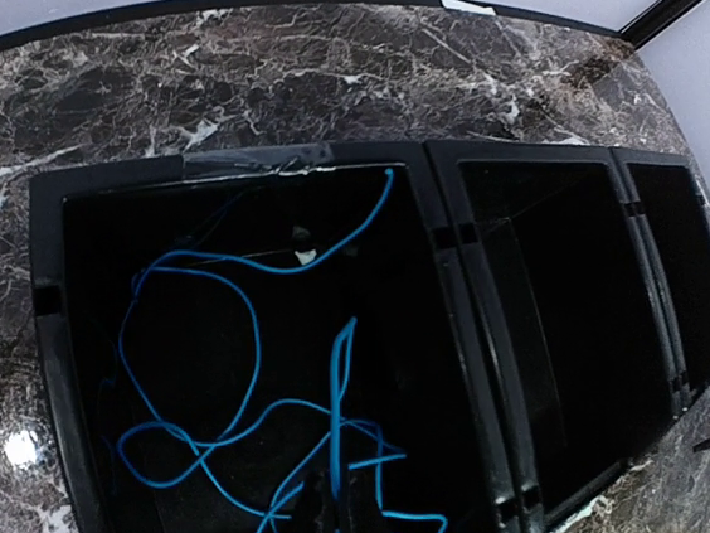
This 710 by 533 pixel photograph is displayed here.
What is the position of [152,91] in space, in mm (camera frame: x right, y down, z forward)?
(-101, -88, 189)

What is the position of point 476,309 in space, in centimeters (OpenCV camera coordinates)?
(3.7, 1.3, 12.9)

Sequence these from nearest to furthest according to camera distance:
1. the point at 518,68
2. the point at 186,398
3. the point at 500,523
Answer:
the point at 500,523
the point at 186,398
the point at 518,68

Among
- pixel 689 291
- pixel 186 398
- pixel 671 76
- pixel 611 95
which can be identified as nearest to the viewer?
pixel 186 398

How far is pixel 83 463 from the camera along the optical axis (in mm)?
78

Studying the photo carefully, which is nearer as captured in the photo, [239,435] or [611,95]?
[239,435]

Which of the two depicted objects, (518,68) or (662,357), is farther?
(518,68)

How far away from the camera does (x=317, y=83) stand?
22.7 centimetres

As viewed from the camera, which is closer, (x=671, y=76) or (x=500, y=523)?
(x=500, y=523)

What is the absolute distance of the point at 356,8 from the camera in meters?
0.259

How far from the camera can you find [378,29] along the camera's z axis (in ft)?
0.853

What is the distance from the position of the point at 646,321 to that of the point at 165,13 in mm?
317

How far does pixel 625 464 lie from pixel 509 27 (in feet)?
1.140

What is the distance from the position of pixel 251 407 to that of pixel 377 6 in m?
0.268

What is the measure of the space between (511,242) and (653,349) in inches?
4.14

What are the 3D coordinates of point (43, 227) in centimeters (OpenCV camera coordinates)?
(-7.6, -0.9, 8.7)

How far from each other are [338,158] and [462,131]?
0.164 metres

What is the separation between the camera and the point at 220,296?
0.573ft

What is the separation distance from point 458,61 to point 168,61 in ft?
0.650

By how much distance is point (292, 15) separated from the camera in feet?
0.775

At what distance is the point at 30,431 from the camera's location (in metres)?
0.131

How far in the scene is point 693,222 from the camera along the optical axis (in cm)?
23.8

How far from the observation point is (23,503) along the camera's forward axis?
12.0 centimetres
